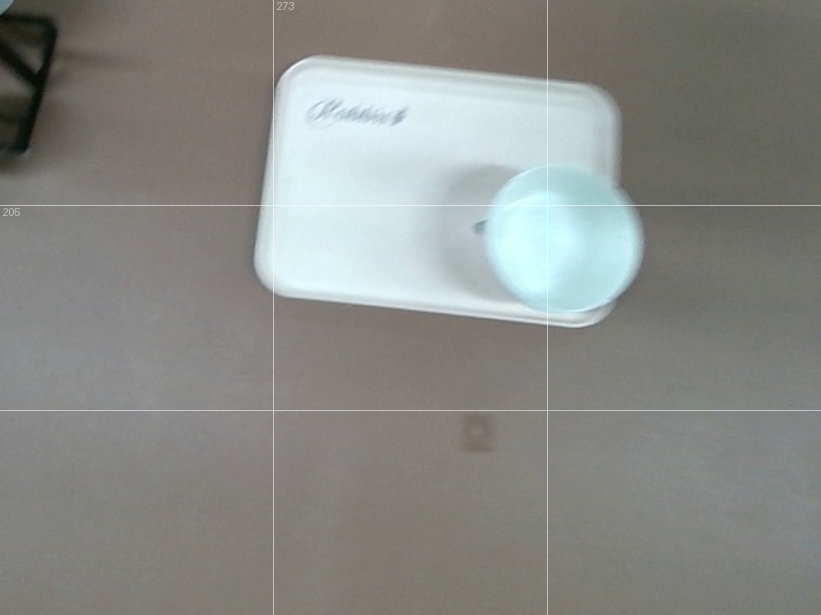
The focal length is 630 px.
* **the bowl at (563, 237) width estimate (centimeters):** 12.5
